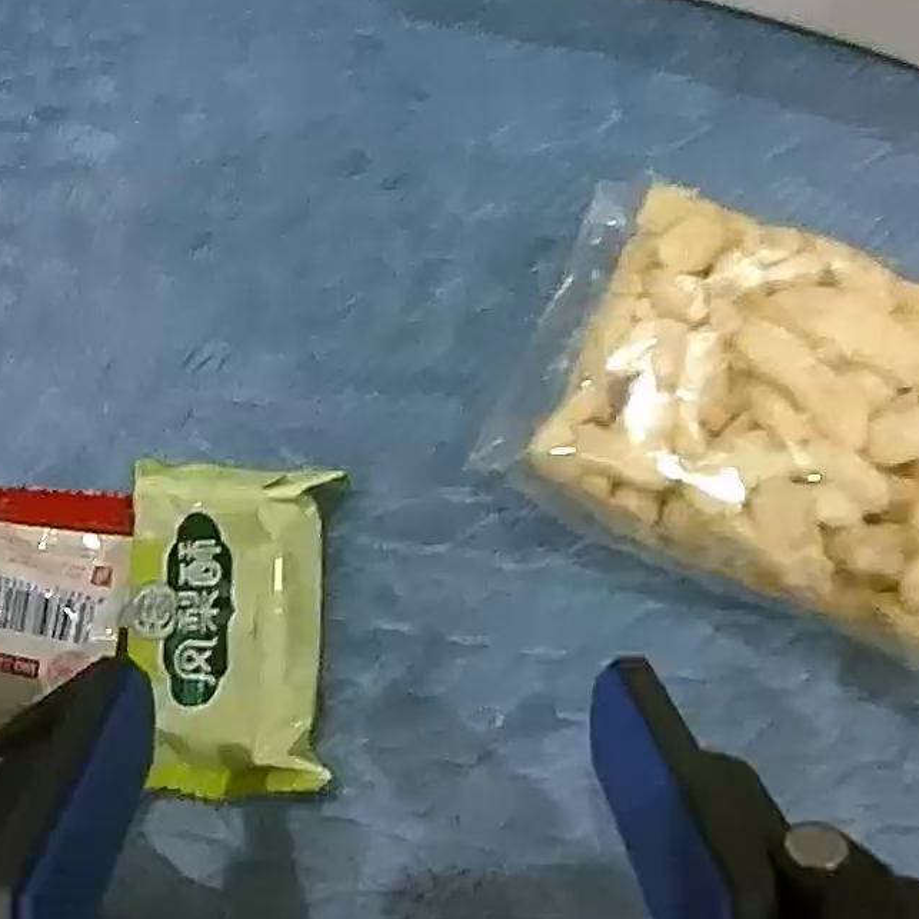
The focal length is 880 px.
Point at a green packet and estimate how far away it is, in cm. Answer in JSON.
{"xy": [222, 540], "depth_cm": 16.9}
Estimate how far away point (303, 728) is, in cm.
16.2
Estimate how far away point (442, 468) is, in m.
0.175
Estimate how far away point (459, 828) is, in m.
0.154
